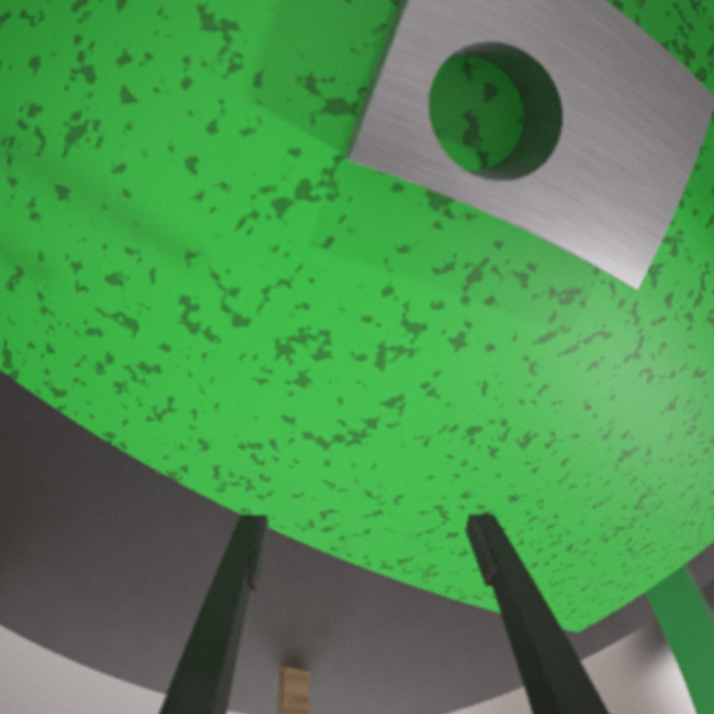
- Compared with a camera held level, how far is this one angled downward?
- ~59°.
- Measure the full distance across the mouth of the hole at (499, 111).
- ~1.6 in.
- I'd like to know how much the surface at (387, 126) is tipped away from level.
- ~0°.
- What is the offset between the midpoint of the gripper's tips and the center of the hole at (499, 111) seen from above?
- ~4.4 in.
